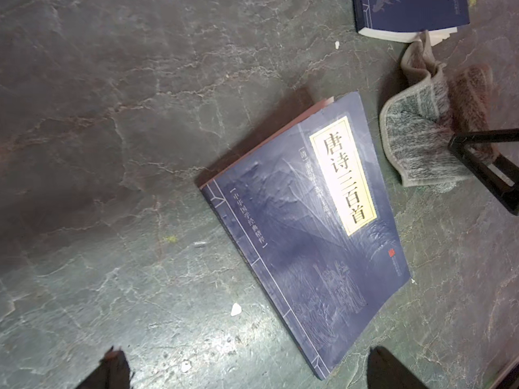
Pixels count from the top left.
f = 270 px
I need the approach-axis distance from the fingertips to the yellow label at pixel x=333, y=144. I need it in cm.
15.3 cm

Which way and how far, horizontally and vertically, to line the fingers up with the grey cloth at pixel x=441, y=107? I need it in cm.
Right 19.6 cm, up 5.0 cm

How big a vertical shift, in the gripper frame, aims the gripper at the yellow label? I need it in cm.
Up 3.3 cm

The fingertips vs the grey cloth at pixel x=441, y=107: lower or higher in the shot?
Lower

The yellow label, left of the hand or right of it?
Right

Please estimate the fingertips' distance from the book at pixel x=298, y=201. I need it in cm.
14.1 cm

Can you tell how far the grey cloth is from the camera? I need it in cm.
27.6 cm

